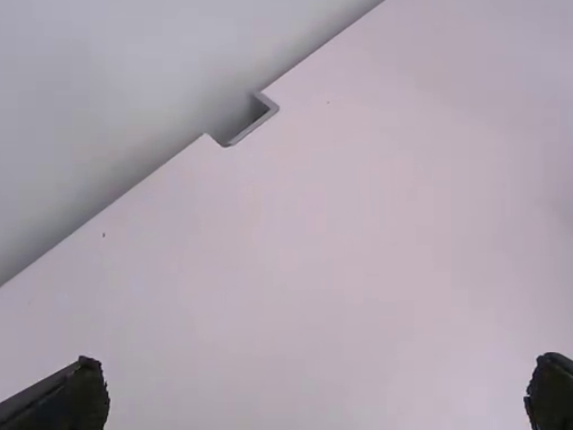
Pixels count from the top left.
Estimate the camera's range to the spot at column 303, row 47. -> 464 millimetres
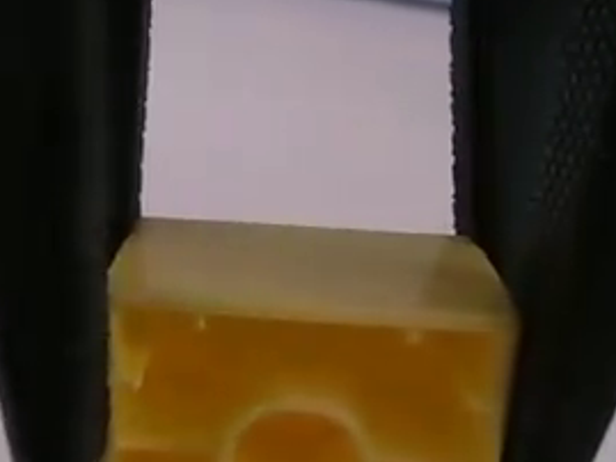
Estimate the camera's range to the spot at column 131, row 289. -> 68 millimetres
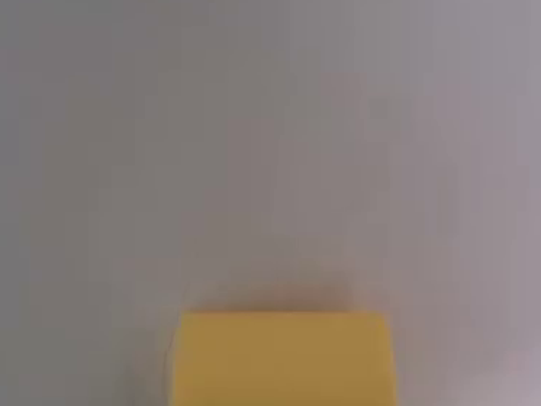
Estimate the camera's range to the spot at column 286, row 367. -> 78 millimetres
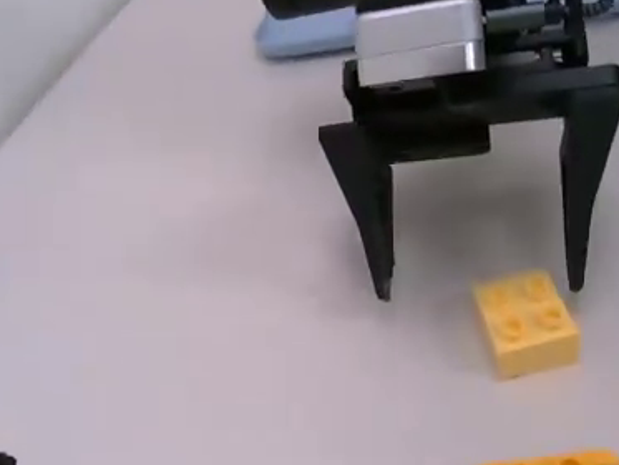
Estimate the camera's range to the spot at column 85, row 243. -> 412 millimetres
